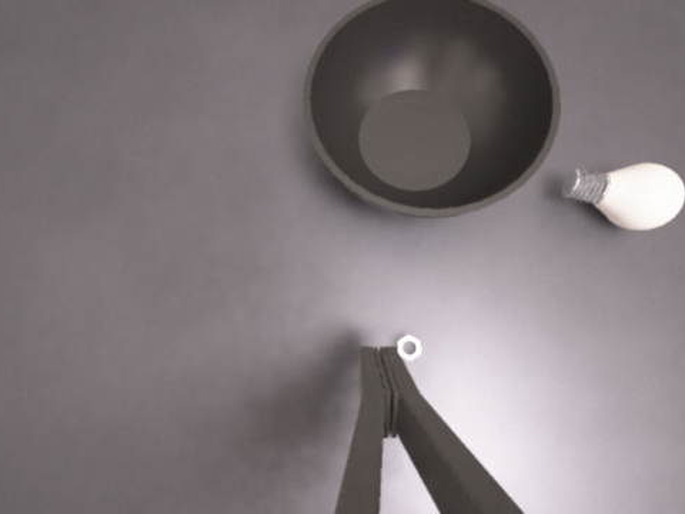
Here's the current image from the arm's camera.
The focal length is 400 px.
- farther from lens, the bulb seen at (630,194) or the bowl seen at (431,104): The bowl.
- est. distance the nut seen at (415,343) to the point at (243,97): 16 centimeters.
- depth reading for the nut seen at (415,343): 18 centimeters.
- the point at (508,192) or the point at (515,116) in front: The point at (508,192).
